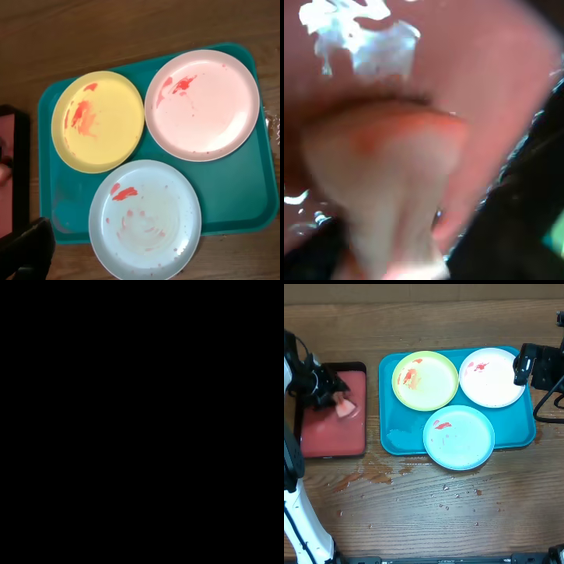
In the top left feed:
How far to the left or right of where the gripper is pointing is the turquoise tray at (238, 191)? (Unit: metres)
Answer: 0.099 m to the right
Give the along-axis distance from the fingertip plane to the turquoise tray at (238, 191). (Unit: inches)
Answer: 9.9 in
